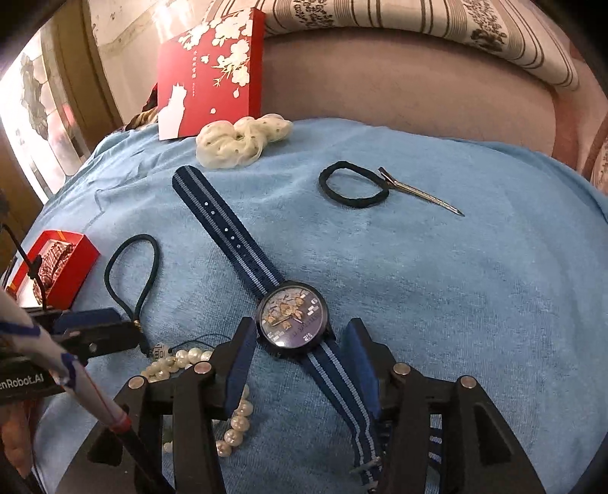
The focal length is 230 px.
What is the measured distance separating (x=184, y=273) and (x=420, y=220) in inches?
6.99

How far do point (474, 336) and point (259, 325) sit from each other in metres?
0.121

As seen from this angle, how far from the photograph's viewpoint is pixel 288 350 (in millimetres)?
110

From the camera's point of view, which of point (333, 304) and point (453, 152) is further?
point (453, 152)

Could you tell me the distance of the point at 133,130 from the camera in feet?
1.518

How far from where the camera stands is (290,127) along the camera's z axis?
24.9 centimetres

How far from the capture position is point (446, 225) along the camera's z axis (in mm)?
152

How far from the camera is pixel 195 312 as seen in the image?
13.2 cm

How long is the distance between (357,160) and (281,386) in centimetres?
21.1

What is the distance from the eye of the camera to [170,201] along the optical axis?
0.210 metres

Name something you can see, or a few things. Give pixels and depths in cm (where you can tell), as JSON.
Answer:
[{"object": "cream scrunchie", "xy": [239, 141], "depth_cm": 24.0}, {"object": "red lid", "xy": [213, 72], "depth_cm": 27.0}, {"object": "striped blue strap", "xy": [258, 266], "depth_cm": 13.7}, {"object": "metal clip", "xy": [422, 194], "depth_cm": 17.4}, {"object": "black hair tie", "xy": [353, 184]}]

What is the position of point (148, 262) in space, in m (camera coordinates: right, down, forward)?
(-0.126, 0.001, 0.165)

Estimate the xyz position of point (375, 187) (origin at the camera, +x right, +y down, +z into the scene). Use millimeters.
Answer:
(64, -63, 184)

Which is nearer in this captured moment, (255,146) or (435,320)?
(435,320)

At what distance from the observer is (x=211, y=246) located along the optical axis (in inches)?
6.33

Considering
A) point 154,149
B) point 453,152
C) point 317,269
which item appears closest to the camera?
point 317,269

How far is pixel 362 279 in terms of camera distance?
0.133 metres

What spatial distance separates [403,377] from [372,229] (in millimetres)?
108
